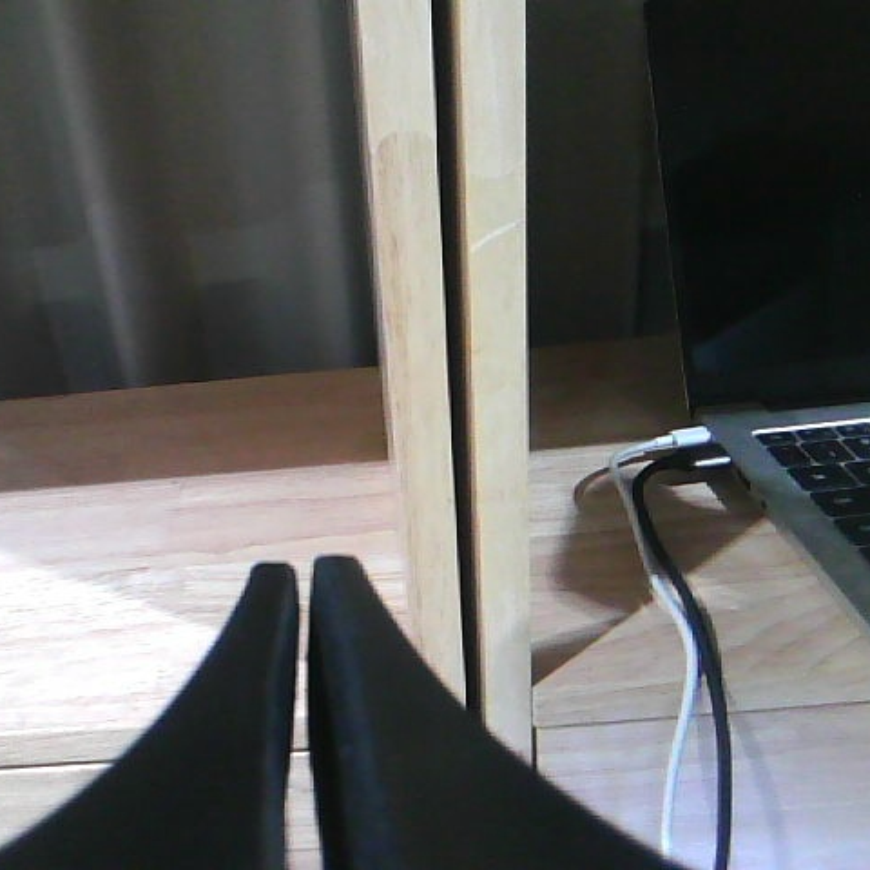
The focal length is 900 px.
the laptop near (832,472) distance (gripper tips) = 365 millimeters
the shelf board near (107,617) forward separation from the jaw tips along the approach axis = 225 millimeters
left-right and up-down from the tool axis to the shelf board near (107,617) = 81 millimeters to the left / 158 millimeters down
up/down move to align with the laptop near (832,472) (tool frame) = 106 millimeters down
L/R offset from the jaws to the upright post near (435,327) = 41 millimeters to the right
